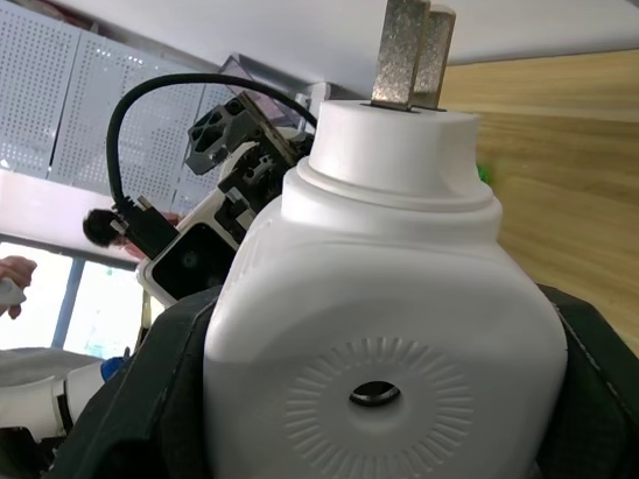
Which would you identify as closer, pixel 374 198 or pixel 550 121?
pixel 374 198

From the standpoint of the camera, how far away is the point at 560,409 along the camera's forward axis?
0.238 ft

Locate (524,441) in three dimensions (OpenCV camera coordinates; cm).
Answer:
(3.3, 3.3, 7.3)

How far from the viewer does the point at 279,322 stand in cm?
6.5

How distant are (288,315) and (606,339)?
5.1 centimetres

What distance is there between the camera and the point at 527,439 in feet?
0.238

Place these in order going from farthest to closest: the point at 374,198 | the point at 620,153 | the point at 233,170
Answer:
the point at 620,153 > the point at 233,170 > the point at 374,198

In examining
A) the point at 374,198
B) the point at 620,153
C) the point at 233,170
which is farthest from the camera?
the point at 620,153

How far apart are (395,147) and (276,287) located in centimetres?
2.6

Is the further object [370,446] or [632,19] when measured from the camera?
[632,19]

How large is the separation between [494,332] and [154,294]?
0.196 m

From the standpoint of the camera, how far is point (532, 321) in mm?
67

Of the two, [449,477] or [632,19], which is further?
[632,19]

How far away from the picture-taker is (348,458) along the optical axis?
0.246 feet

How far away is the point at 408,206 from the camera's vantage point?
0.067 meters

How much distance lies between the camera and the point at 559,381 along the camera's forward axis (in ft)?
0.231

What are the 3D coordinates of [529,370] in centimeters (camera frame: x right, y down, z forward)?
(3.2, 2.0, 6.8)

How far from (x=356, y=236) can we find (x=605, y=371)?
0.041 m

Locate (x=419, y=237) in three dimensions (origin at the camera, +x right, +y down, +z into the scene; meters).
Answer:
(0.015, 0.000, 0.067)

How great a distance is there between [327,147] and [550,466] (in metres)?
0.065

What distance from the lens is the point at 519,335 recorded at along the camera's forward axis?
6.7cm

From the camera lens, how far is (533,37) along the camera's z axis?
1.490 feet

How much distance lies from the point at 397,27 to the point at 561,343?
0.056 meters
